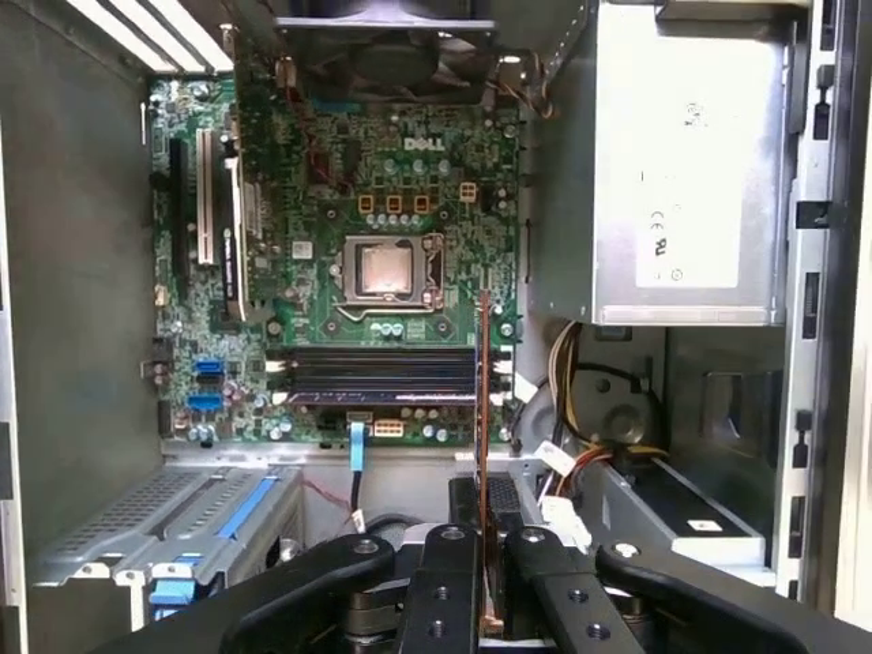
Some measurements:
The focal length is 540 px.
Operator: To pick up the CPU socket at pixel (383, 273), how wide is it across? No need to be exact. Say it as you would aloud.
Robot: five centimetres
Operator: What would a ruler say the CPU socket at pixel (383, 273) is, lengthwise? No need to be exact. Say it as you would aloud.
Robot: seven centimetres
